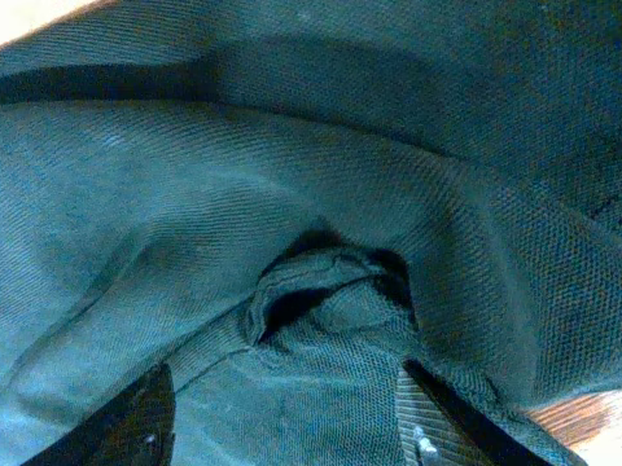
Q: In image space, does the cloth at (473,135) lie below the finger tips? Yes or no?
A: no
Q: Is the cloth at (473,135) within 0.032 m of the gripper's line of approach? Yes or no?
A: no
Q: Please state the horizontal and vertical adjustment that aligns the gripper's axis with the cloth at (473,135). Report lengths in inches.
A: right by 1.5 in, up by 2.1 in
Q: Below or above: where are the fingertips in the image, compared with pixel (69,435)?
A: above
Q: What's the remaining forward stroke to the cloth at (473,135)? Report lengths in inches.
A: 0.7 in
